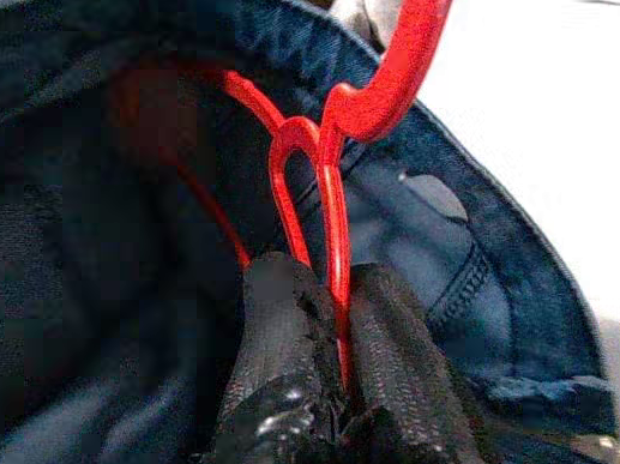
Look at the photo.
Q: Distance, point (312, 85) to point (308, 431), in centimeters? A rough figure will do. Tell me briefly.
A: The distance of point (312, 85) from point (308, 431) is about 13 cm.
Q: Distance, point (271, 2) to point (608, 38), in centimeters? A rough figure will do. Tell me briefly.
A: The distance of point (271, 2) from point (608, 38) is about 25 cm.
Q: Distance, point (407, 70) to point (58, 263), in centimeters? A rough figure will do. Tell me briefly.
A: The distance of point (407, 70) from point (58, 263) is about 15 cm.
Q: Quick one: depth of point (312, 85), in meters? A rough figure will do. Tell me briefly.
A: From the viewpoint of this photo, point (312, 85) is 0.17 m away.
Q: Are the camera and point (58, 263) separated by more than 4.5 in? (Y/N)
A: Y
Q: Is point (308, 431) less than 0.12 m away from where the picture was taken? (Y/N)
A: Y
